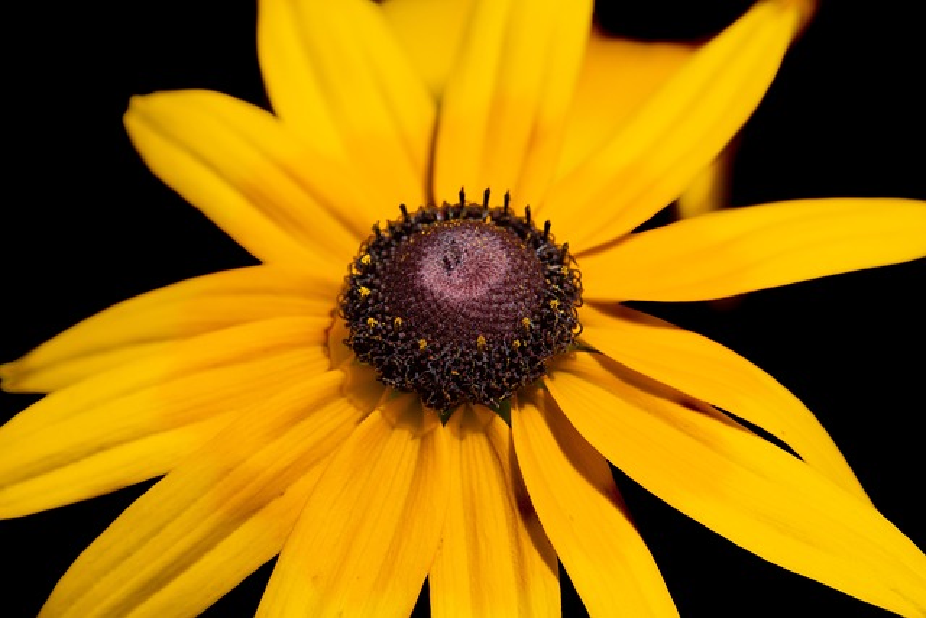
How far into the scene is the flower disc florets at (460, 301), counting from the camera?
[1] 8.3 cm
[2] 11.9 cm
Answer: 2
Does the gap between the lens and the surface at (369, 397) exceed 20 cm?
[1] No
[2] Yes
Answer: 1
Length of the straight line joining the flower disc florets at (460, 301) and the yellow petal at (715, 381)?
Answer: 1.9 cm.
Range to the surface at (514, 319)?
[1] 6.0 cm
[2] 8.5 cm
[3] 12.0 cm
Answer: 3
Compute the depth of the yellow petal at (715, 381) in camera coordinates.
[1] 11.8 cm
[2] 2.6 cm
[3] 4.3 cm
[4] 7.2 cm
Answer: 1
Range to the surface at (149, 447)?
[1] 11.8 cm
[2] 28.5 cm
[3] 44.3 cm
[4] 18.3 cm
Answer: 1
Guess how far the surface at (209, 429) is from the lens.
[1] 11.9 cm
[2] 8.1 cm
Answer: 1
